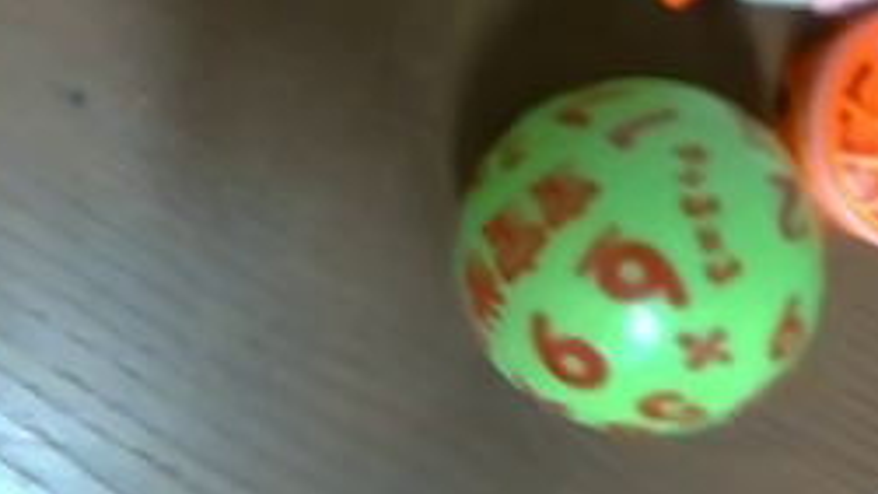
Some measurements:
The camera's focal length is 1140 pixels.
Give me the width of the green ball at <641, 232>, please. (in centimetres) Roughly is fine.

Close to 6 cm.

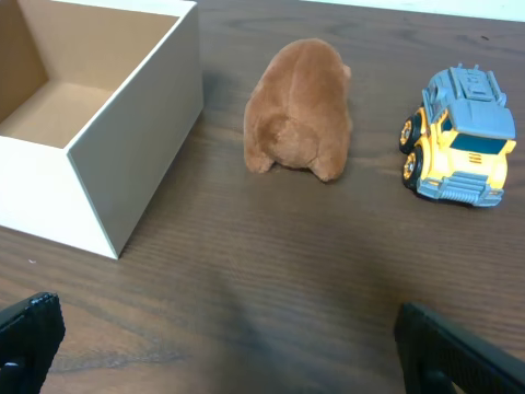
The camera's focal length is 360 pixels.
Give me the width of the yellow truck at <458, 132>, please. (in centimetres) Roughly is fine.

Close to 9 cm.

